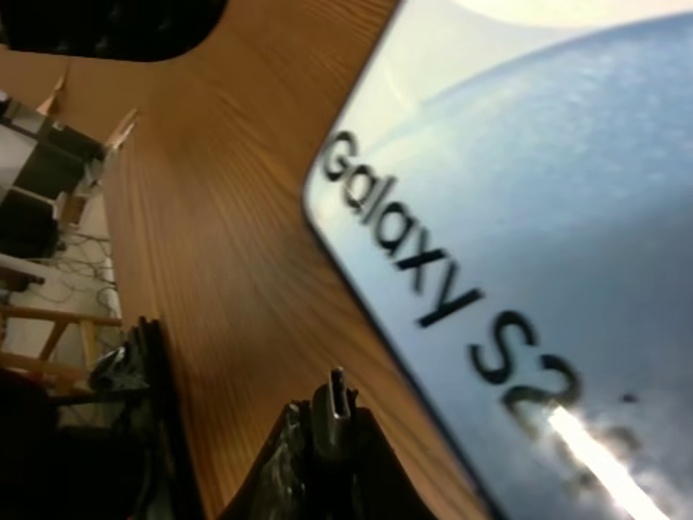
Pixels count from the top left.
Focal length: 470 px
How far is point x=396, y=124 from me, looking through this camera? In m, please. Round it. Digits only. 0.07
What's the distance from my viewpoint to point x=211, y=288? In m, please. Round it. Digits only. 0.43
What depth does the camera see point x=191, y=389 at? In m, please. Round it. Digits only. 0.40
